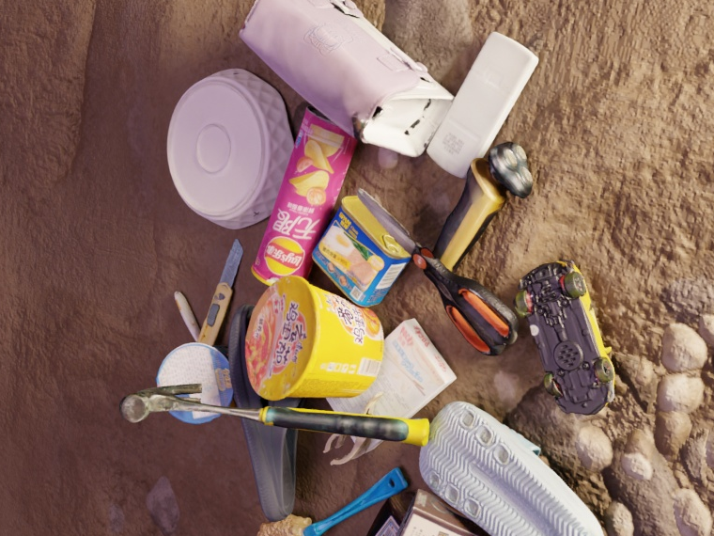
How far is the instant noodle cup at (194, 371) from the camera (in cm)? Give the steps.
Opposite edges: (194, 342), (194, 424)
Actual span across the view ≈ 10.4 cm
Span in pixels = 424 - 342 = 82 px
Focal length ≈ 860 px
Distance from the camera = focal length * actual span / span in pixels = 860 * 10.4 / 82 = 109.1 cm
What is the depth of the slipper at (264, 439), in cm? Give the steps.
Opposite edges: (239, 307), (290, 514)
Actual span across the view ≈ 26.1 cm
Span in pixels = sqrt((290 - 239)^2 + (514 - 307)^2) = 213 px
Distance from the camera = focal length * actual span / span in pixels = 860 * 26.1 / 213 = 105.4 cm
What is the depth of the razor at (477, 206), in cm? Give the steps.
Opposite edges: (432, 249), (527, 154)
Actual span across the view ≈ 13.9 cm
Span in pixels = sqrt((527 - 432)^2 + (249 - 154)^2) = 134 px
Distance from the camera = focal length * actual span / span in pixels = 860 * 13.9 / 134 = 89.2 cm
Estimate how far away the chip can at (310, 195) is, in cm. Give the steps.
Opposite edges: (325, 118), (267, 285)
Actual span across the view ≈ 20.7 cm
Span in pixels = sqrt((325 - 267)^2 + (285 - 118)^2) = 177 px
Distance from the camera = focal length * actual span / span in pixels = 860 * 20.7 / 177 = 100.6 cm
